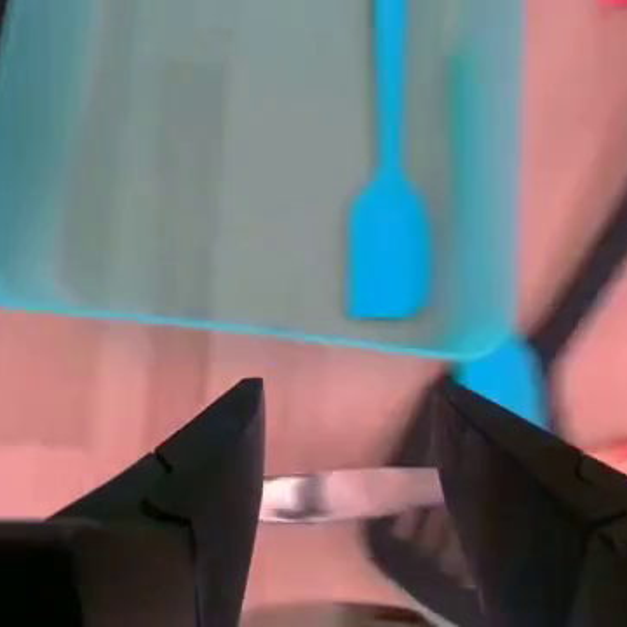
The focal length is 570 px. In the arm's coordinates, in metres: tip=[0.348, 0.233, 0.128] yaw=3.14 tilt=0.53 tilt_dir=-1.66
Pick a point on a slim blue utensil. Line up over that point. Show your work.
Slim blue utensil: pixel (387, 234)
Where the gripper would land: (312, 409)
Gap right in the image ≈ 0.035 m
Gap up in the image ≈ 0.079 m
Image right, in the arm's axes = (cos(yaw), sin(yaw)) = (cos(3.14), sin(3.14)) = (-1.000, 0.002)
Image up, in the arm's axes = (-sin(yaw), cos(yaw)) = (-0.002, -1.000)
Move = gap right × image right + gap up × image up = 0.035 × (-1.000, 0.002) + 0.079 × (-0.002, -1.000) = (-0.035, -0.079) m
Target = tip + move = (0.348, 0.233) + (-0.035, -0.079) = (0.313, 0.154) m
Distance to move = √((-0.035)² + (-0.079)²) = 0.086 m
Lined up already (within 0.02 m)? 0.086 ≥ 0.02, so no
